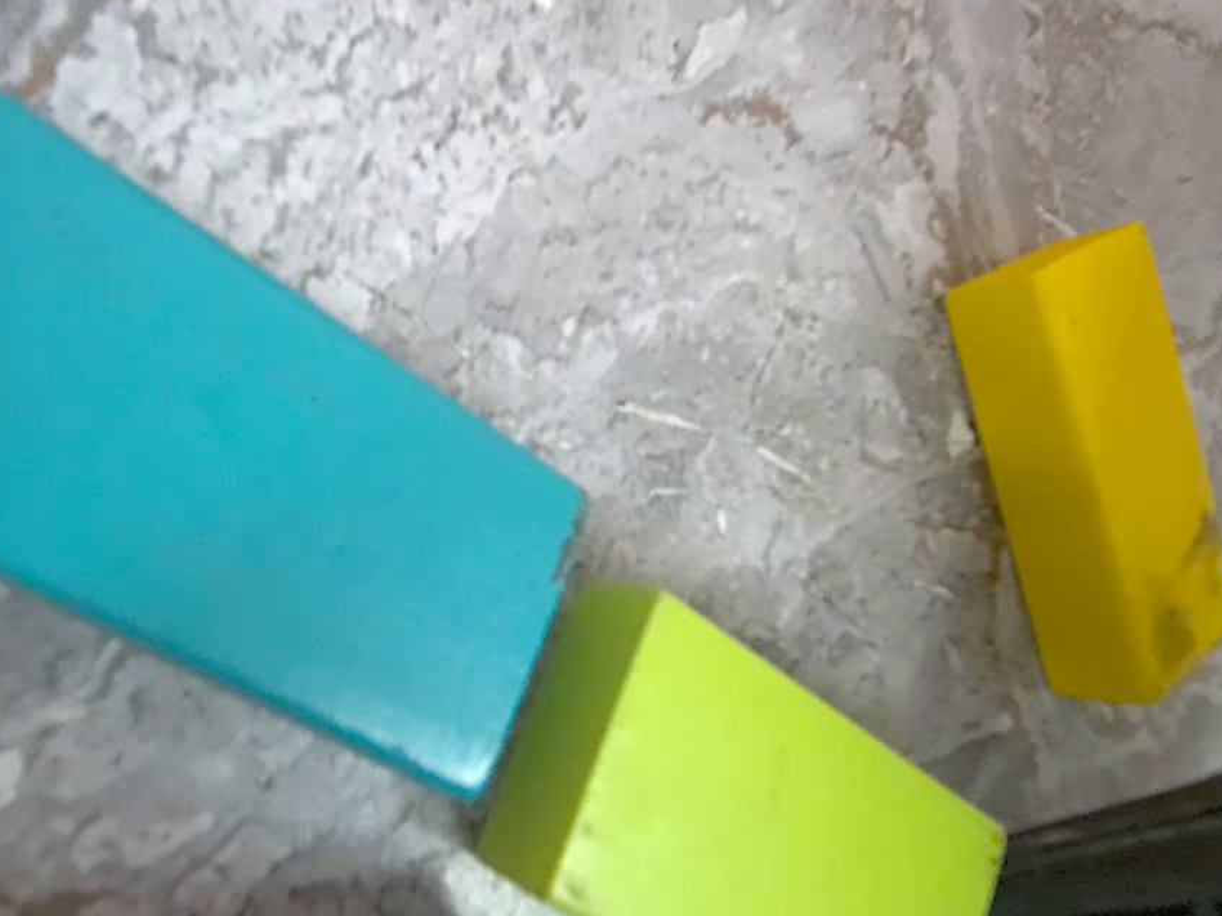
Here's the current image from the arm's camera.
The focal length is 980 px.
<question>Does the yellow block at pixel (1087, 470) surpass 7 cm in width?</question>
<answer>No.</answer>
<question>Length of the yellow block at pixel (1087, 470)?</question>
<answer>6 cm.</answer>
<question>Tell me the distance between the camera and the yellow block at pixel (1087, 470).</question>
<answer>13 cm.</answer>
